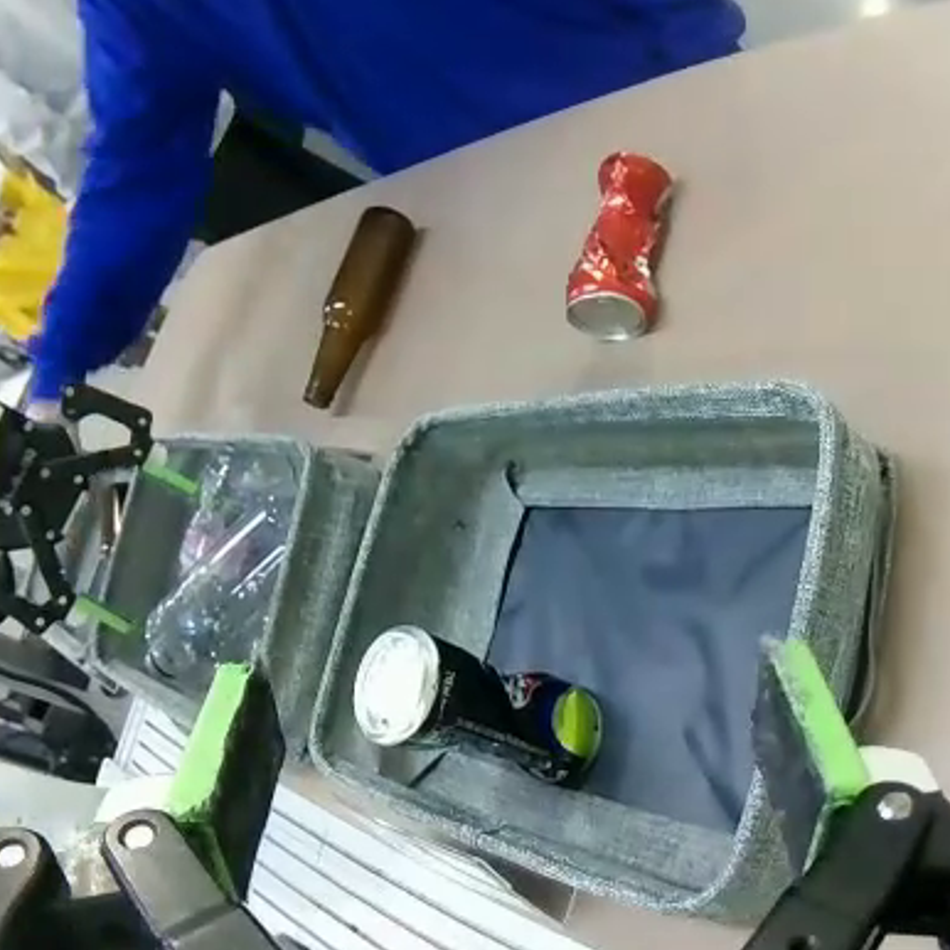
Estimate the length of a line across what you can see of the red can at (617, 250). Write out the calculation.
Physical span ~ 12.6 cm
Edges: (607, 339), (630, 153)
Span in pixels = sqrt((630 - 607)**2 + (339 - 153)**2) = 187 px
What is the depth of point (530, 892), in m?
0.44
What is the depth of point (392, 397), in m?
0.74
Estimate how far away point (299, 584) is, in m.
0.58
